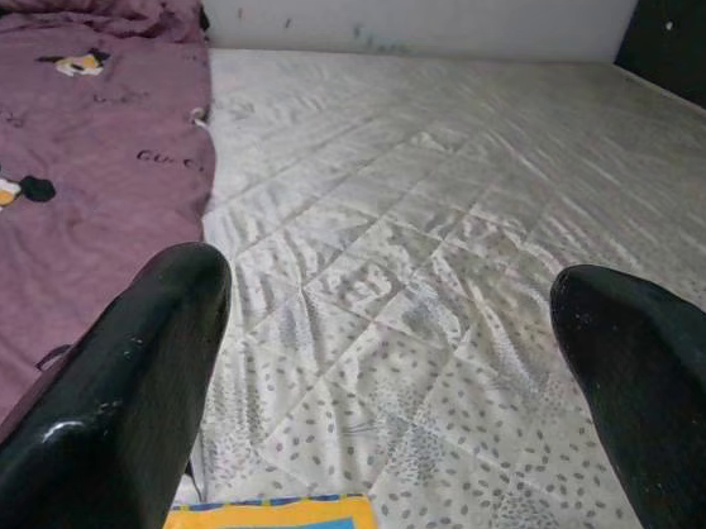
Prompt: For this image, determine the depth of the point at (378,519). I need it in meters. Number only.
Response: 0.395

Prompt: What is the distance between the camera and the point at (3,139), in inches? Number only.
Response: 28.6

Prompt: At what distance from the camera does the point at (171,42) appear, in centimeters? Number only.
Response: 110.7

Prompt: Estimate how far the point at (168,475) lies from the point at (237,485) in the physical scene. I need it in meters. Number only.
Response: 0.361

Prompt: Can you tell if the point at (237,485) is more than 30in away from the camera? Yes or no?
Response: no

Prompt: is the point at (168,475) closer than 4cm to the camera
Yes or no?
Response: no

